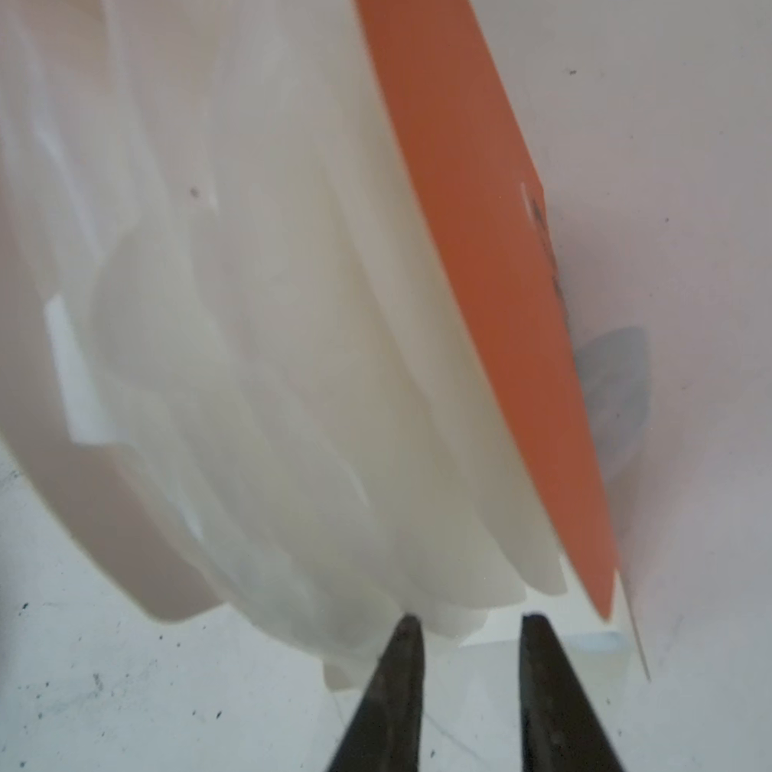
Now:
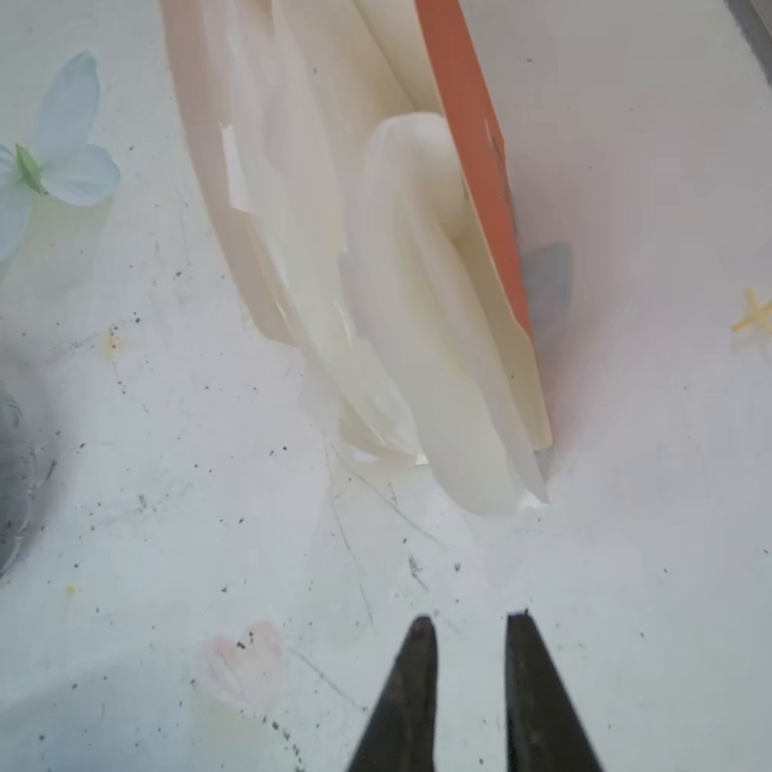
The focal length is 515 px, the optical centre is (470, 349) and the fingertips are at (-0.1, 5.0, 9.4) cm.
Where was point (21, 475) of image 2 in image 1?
out of view
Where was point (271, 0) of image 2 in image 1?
[110, 53]
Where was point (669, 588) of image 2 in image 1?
out of view
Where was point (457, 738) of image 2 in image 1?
out of view
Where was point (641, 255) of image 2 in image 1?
[748, 344]
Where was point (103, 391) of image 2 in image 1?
[47, 536]
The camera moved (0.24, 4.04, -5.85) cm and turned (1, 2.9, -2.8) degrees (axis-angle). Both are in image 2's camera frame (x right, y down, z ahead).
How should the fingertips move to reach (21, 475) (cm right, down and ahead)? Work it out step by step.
Match in image 1: out of view, so can't triangulate
Depth by eye ≈ 22.2 cm
Right of the camera ≈ -19.4 cm
Down from the camera ≈ 5.0 cm
Offset = (right, down, depth) - fingertips = (-19.4, 5.0, 22.2) - (-0.1, 5.0, 9.4) = (-19.3, 0.0, 12.8) cm
Between the fingers? no
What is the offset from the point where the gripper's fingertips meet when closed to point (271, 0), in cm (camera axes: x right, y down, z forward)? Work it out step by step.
Match in image 1: (110, 53)
Lens distortion: small
With the camera's turn undone = (110, 53) rotated by (-1, -2.9, 2.8) degrees = (89, 36)
Disparity in x = 89 - 271 = -182 px
Pixels from centre = 89 - 470 = -381 px
Depth = (focal length × move right - pixels from centre × move ahead) / disparity = (515 × 0.24 - (-381) × (-5.85)) / (-182) = (123.6 - 2228.85) / (-182) = -2105.25 / (-182) = 11.6 cm
Right of the camera ≈ -4.5 cm
Down from the camera ≈ -7.4 cm
Offset = (right, down, depth) - fingertips = (-4.5, -7.4, 11.6) - (-0.1, 5.0, 9.4) = (-4.4, -12.4, 2.2) cm
Between the fingers? no
